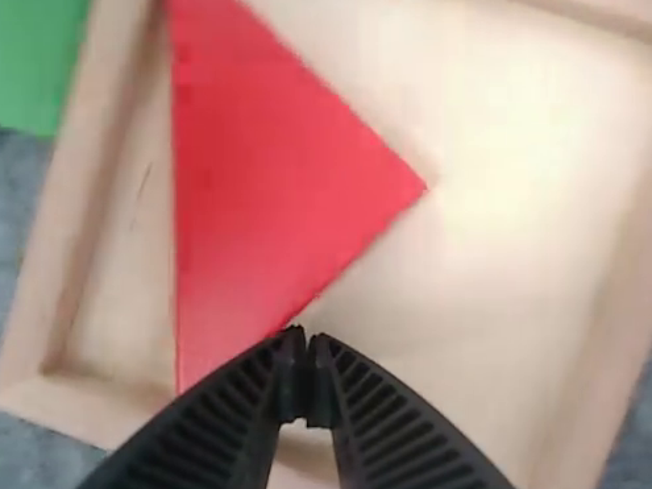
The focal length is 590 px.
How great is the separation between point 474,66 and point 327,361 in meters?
0.06

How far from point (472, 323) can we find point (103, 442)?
79 mm

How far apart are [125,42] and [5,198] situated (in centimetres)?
4.5

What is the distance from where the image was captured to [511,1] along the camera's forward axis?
115mm

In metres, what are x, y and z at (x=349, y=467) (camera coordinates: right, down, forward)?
(0.004, 0.033, 0.089)

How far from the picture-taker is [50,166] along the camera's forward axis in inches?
4.75

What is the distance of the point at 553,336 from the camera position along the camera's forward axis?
0.388ft

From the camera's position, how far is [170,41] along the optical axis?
12.4 cm

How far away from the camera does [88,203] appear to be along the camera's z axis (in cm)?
12.1

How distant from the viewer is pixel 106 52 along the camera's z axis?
0.387 ft

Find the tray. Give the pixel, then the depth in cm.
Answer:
[109, 135], 12.0 cm

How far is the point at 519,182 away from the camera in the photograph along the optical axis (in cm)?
11.7

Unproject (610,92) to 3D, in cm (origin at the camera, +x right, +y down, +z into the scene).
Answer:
(5.5, -2.9, 11.4)

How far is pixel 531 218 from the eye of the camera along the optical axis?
0.12 metres

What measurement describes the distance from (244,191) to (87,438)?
0.196ft
